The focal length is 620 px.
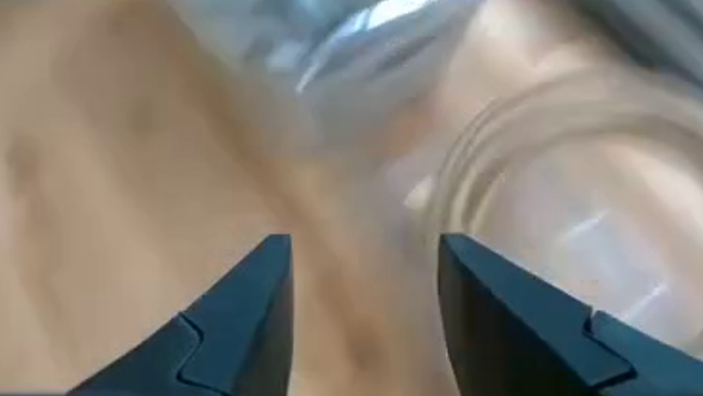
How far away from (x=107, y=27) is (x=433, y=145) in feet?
0.68

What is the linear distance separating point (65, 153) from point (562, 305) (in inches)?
11.98

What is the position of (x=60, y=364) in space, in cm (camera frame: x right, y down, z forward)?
(-13.1, 7.5, 27.6)

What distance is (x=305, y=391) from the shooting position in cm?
28.2

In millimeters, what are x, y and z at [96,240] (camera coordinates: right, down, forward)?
(-127, 21, 304)

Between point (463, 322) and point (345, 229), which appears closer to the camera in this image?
point (463, 322)

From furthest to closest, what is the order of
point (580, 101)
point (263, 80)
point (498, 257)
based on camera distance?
point (580, 101), point (263, 80), point (498, 257)

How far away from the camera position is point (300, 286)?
30.3 centimetres

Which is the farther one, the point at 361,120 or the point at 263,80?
the point at 361,120

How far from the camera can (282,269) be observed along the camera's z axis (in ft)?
0.30

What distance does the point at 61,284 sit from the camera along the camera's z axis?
0.29 m

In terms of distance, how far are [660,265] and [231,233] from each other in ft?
0.72

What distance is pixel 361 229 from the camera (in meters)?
0.32

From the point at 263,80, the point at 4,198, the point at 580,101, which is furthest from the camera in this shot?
the point at 580,101

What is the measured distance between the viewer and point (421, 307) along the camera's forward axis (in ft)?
1.00

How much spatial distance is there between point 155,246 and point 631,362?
0.27m

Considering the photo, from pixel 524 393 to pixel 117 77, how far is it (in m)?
0.33

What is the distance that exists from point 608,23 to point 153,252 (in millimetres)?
308

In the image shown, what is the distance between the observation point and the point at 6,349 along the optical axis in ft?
0.91

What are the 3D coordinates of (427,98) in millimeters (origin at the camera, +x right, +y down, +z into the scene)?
(44, -59, 362)

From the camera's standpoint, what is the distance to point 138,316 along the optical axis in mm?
289

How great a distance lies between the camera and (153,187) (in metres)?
0.32

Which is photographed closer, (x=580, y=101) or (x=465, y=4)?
(x=465, y=4)
